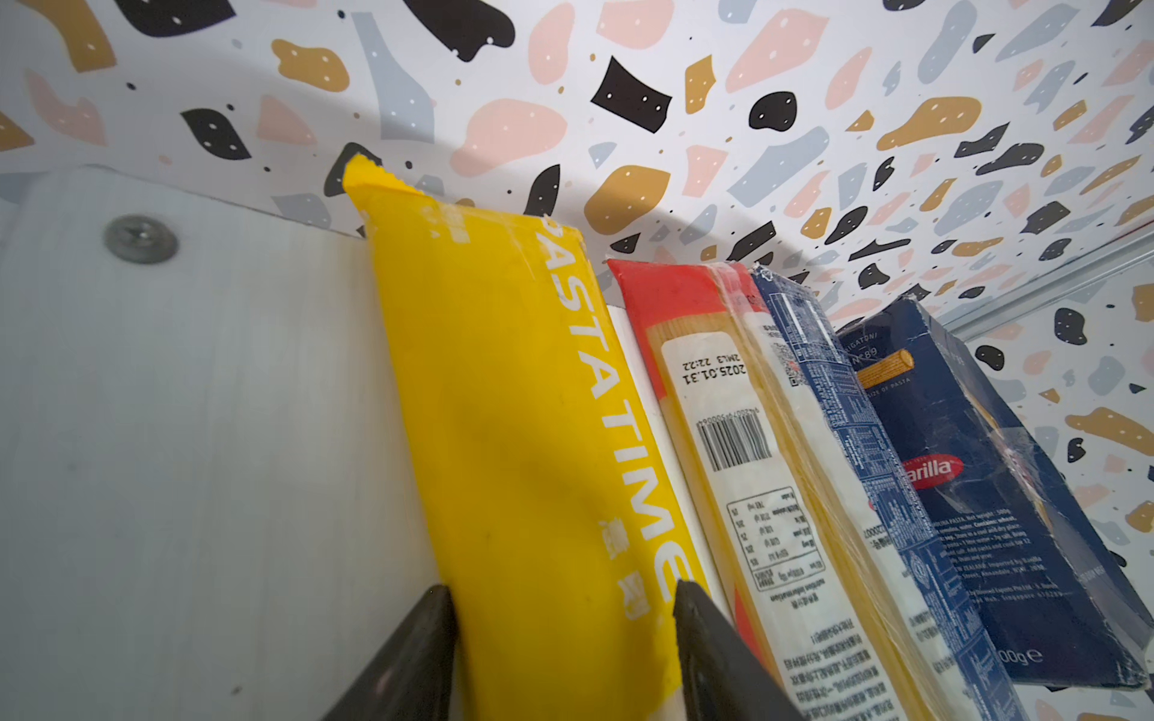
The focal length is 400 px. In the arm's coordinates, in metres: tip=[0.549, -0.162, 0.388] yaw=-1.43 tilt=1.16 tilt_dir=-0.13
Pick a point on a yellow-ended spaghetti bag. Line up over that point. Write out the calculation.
Yellow-ended spaghetti bag: pixel (571, 594)
Spot straight below the gripper: (566, 614)
Gap right in the picture ~ 0.000 m
Gap up in the picture ~ 0.004 m
Picture right, in the arm's axes = (cos(yaw), sin(yaw)) = (cos(-1.43), sin(-1.43)) = (0.140, -0.990)
Picture up, in the arm's axes = (-sin(yaw), cos(yaw)) = (0.990, 0.140)
Move = gap right * picture right + gap up * picture up = 0.000 * (0.140, -0.990) + 0.004 * (0.990, 0.140) = (0.004, 0.001) m
New position = tip + move = (0.549, -0.162) + (0.004, 0.001) = (0.553, -0.161) m
Length of the move = sqrt(0.004**2 + 0.001**2) = 0.004 m
Lined up before the move (within 0.02 m)? 0.004 < 0.02, so yes
